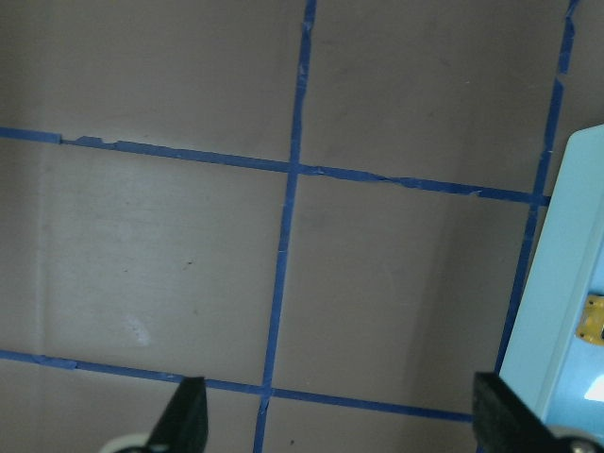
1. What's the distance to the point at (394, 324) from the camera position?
448 mm
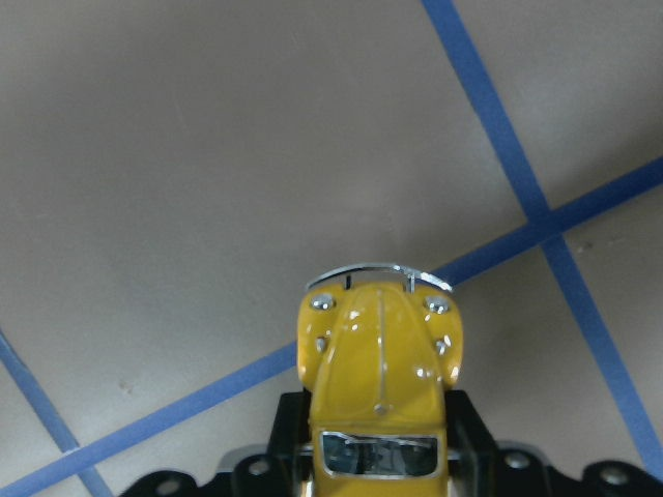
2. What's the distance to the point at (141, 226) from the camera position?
207 mm
